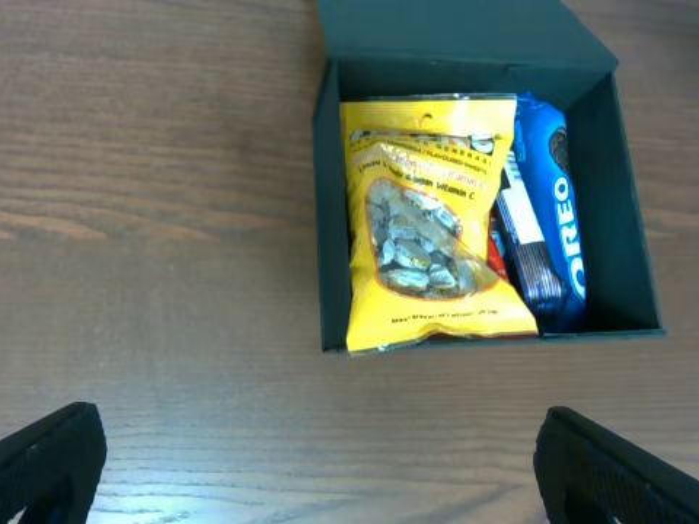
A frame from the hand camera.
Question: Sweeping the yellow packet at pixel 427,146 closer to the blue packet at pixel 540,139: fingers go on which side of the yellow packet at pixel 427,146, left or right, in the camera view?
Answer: Left.

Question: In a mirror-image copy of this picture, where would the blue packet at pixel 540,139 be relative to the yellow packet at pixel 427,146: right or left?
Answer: Left.

